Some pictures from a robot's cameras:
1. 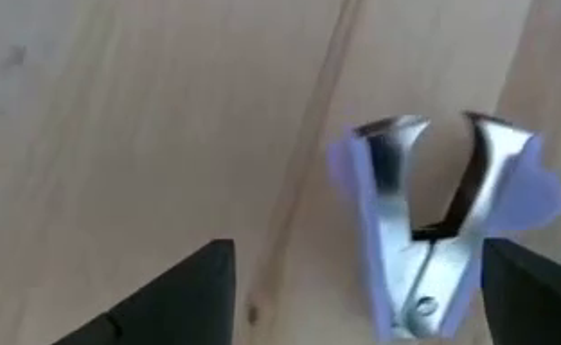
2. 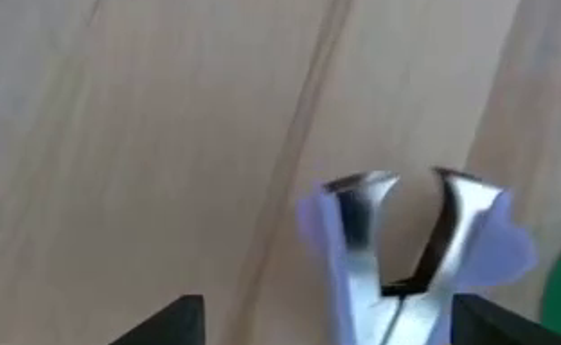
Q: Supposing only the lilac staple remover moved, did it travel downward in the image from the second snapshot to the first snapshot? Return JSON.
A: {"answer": "no"}
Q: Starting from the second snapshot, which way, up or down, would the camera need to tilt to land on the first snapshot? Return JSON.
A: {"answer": "down"}
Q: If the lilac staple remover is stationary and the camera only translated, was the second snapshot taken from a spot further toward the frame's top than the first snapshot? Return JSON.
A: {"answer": "yes"}
